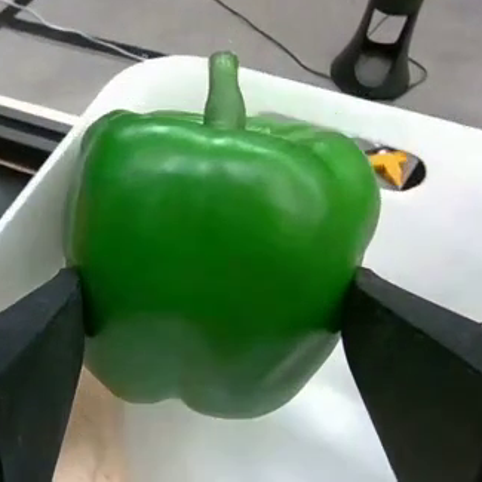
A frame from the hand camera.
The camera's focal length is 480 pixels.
The span of the green pepper seen at (x=226, y=199) from edge to edge is 2.5 inches.
The distance from the camera to the green pepper seen at (x=226, y=199) is 3.6 inches.
